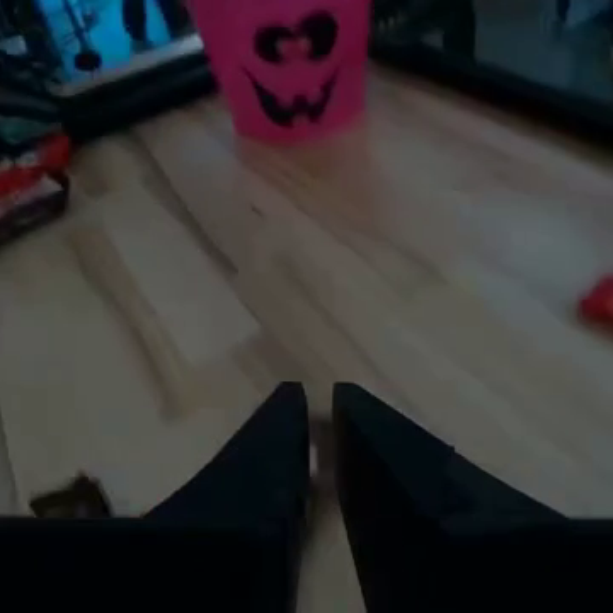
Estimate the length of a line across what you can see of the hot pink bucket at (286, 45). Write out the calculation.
Real span ≈ 11.3 cm
Edge pixels: (213, 71), (365, 71)
Span in the image = 365 − 213 = 152 px
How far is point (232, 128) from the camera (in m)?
0.467
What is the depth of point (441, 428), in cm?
22.8
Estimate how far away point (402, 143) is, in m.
0.400
